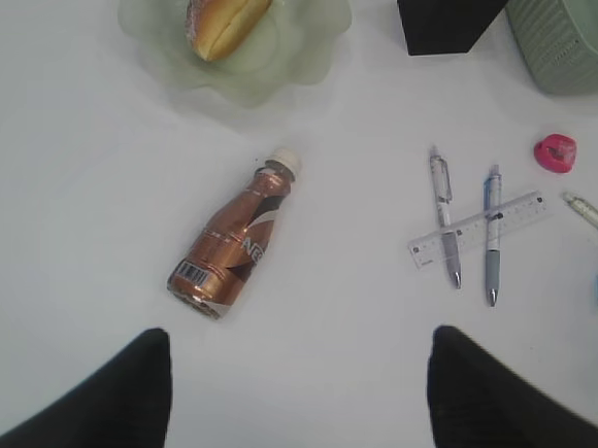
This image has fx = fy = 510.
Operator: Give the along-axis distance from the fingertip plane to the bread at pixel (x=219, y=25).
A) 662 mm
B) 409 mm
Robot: B
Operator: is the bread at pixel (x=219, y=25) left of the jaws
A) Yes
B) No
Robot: A
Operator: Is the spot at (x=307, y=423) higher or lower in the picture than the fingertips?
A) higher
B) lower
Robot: B
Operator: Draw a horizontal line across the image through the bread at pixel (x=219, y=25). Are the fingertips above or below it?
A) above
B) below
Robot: B
